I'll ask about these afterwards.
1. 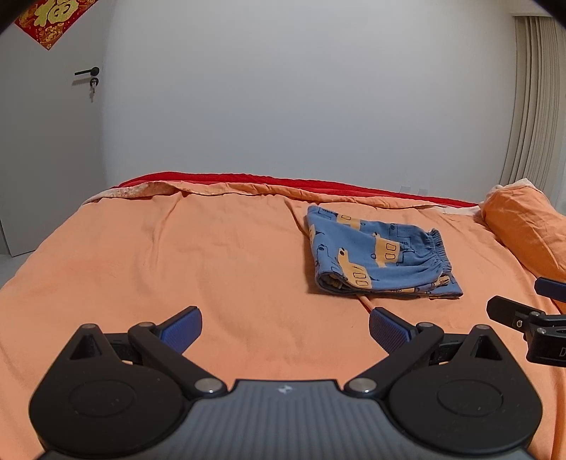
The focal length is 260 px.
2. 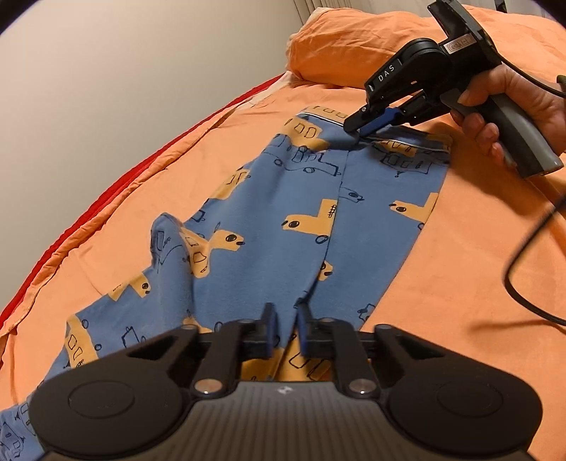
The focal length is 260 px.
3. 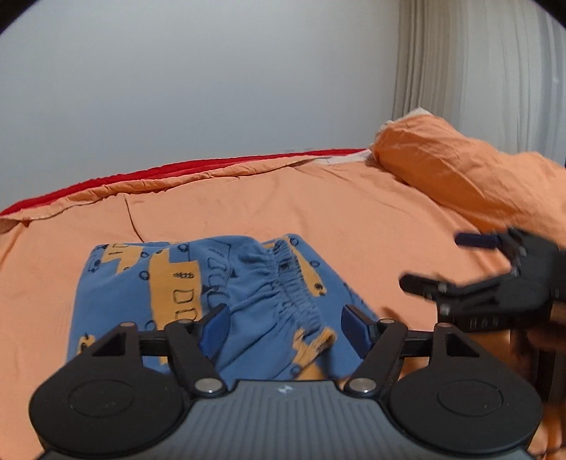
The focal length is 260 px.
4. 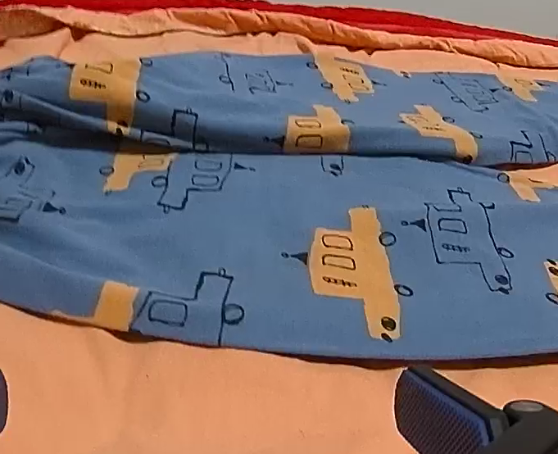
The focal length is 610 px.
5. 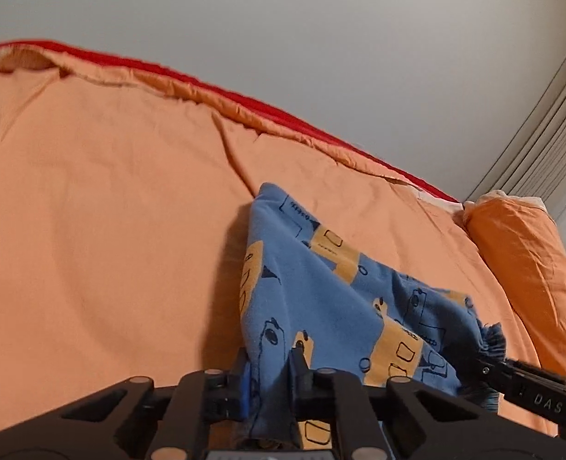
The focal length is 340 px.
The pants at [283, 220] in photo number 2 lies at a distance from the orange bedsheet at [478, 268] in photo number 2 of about 15.6 cm.
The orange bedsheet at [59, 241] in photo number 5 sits 16.8 cm from the camera.
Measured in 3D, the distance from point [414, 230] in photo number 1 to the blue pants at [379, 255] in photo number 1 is 9.6 cm.
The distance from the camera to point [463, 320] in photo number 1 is 24.8 cm.
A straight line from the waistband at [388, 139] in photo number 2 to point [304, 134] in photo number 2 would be 9.8 cm long.
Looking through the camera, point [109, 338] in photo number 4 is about 24.0 cm away.
